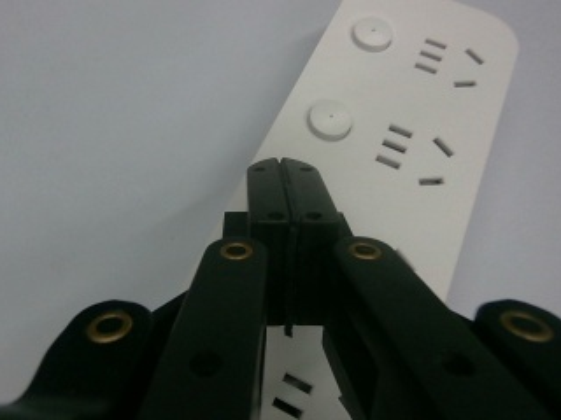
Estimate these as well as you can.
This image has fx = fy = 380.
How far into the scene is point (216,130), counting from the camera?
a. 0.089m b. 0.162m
b
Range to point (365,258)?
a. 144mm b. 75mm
b
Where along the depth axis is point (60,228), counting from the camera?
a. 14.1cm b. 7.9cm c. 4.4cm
a
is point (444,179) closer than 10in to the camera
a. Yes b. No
a
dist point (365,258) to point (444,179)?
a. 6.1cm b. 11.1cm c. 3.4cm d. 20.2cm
a
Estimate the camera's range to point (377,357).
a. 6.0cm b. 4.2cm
a
